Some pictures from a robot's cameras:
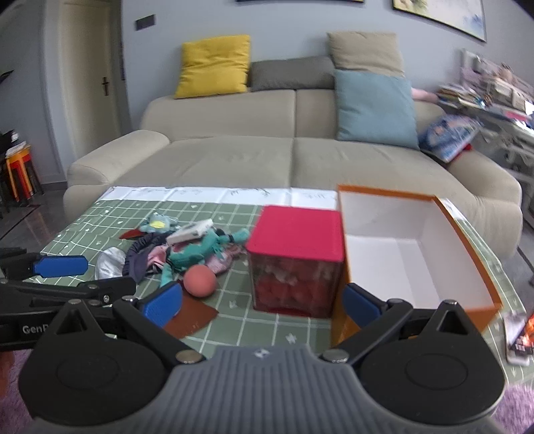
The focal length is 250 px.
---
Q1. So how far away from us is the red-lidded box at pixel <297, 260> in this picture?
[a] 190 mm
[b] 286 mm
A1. [b] 286 mm

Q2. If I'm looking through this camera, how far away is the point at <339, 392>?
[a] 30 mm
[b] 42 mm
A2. [b] 42 mm

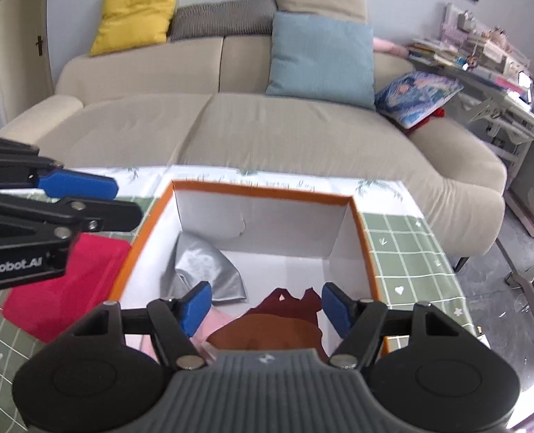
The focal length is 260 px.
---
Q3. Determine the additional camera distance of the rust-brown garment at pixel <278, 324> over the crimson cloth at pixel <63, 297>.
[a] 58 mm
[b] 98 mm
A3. [b] 98 mm

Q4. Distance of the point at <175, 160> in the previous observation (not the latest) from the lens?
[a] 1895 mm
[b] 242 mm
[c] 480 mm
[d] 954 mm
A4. [d] 954 mm

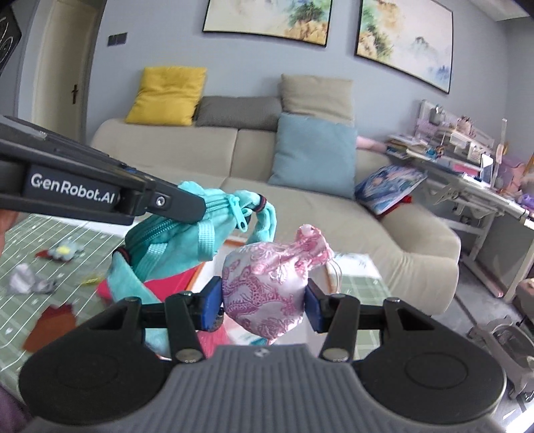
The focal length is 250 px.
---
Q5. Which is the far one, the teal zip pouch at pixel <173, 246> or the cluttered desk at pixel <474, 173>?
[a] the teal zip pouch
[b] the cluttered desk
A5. [b] the cluttered desk

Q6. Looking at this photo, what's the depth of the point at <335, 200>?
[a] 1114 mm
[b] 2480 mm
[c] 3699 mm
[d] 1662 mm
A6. [a] 1114 mm

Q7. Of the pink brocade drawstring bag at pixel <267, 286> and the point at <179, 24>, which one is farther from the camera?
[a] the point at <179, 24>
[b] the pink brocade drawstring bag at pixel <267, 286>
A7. [a] the point at <179, 24>

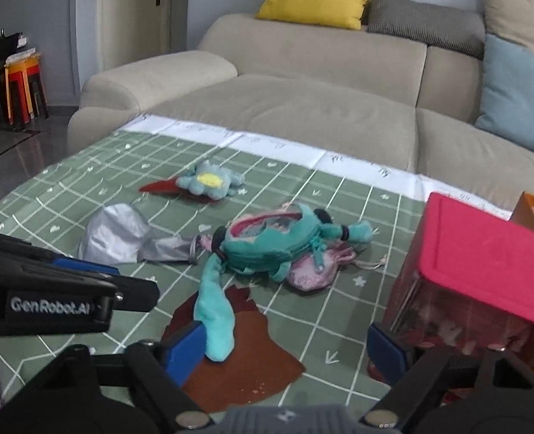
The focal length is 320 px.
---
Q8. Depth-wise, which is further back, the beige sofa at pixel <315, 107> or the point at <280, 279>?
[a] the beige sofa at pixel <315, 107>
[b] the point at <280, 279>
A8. [a] the beige sofa at pixel <315, 107>

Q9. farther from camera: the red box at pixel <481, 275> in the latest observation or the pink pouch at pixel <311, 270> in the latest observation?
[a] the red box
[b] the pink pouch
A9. [b] the pink pouch

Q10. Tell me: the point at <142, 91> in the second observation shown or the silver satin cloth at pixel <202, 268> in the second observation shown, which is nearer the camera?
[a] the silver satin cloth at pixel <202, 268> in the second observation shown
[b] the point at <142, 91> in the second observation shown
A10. [a] the silver satin cloth at pixel <202, 268> in the second observation shown

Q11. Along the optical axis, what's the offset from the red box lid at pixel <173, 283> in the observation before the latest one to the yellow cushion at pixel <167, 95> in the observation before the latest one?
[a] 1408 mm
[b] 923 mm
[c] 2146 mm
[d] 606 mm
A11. [b] 923 mm

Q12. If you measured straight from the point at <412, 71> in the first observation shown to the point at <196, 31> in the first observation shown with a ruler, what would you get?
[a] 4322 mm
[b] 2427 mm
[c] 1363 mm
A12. [c] 1363 mm

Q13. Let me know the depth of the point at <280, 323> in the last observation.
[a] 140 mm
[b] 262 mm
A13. [b] 262 mm

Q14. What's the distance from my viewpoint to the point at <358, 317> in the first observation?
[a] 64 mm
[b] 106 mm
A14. [b] 106 mm

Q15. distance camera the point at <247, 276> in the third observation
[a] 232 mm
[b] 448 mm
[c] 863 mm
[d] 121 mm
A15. [d] 121 mm

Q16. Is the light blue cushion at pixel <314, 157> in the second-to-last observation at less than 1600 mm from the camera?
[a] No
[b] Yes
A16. [b] Yes

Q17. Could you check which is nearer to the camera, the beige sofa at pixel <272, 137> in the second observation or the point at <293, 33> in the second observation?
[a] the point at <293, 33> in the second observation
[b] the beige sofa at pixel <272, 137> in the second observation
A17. [b] the beige sofa at pixel <272, 137> in the second observation

